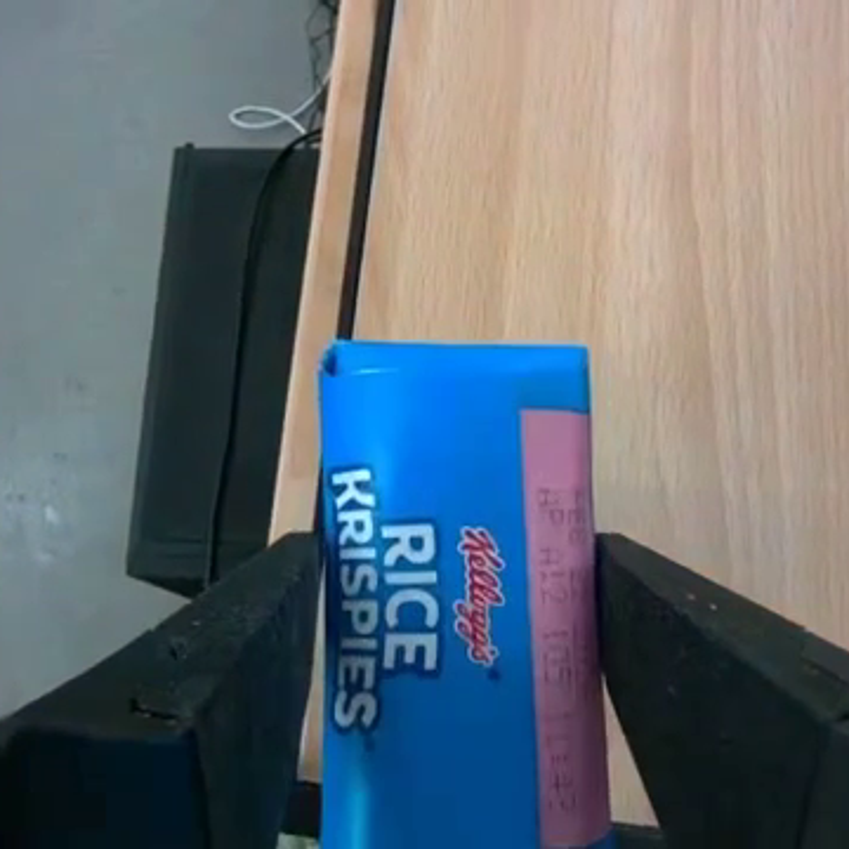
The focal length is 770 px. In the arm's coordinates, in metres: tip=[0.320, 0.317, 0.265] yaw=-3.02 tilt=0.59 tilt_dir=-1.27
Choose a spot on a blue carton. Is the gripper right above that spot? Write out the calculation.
Blue carton: at (465, 706)
Spot straight below the gripper: (457, 565)
Error right in the picture ≈ 0.001 m
Error up in the picture ≈ -0.018 m
Picture right, in the arm's axes = (cos(yaw), sin(yaw)) = (cos(-3.02), sin(-3.02)) = (-0.993, -0.121)
Picture up, in the arm's axes = (-sin(yaw), cos(yaw)) = (0.121, -0.993)
Move = error right × picture right + error up × picture up = 0.001 × (-0.993, -0.121) + (-0.018) × (0.121, -0.993) = (-0.003, 0.018) m
Target = tip + move = (0.320, 0.317) + (-0.003, 0.018) = (0.317, 0.335) m
Distance to move = √((-0.003)² + 0.018²) = 0.018 m
Lined up (within 0.02 m)? 0.018 < 0.02, so yes
